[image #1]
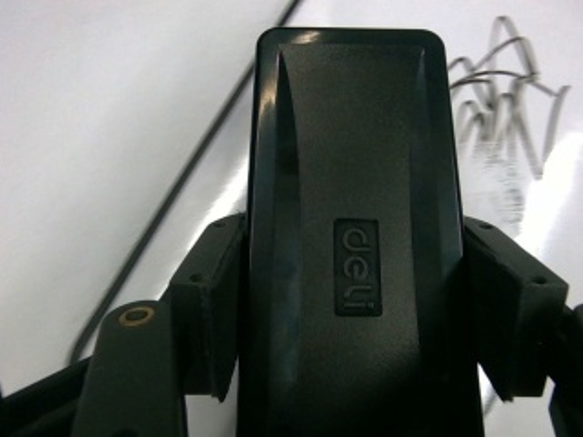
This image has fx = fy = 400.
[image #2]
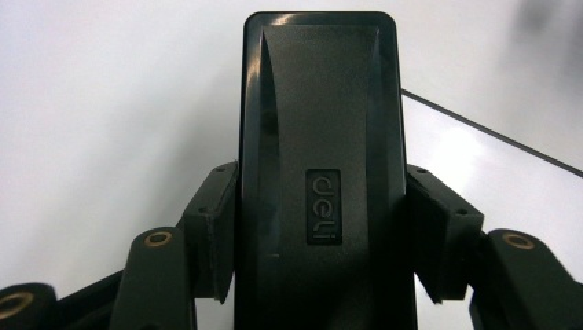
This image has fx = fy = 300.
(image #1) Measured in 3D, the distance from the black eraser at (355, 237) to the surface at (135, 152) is 0.09 metres.
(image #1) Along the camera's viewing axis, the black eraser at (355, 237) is 0.08 metres out.
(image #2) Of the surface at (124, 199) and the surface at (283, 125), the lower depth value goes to the surface at (283, 125).
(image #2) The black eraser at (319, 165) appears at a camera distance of 0.08 metres.
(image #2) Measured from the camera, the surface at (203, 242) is 0.07 metres away.
